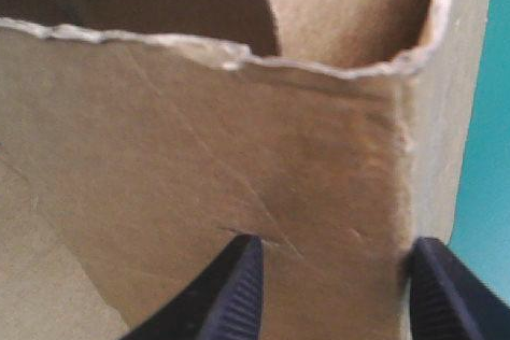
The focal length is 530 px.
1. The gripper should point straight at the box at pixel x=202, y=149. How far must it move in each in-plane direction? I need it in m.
left: 0.028; up: 0.032
